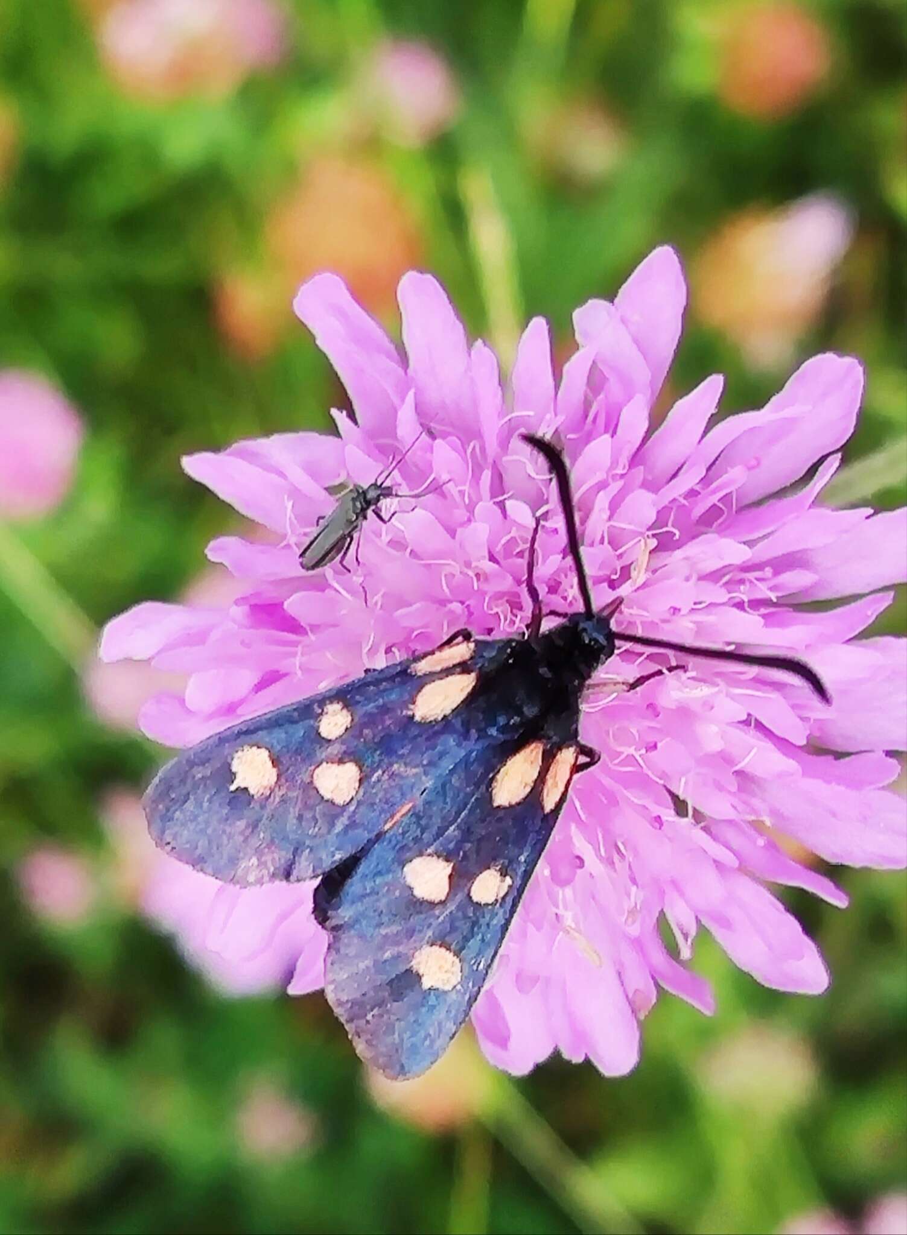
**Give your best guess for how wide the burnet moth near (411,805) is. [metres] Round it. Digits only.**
0.02

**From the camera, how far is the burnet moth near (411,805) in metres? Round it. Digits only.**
0.09

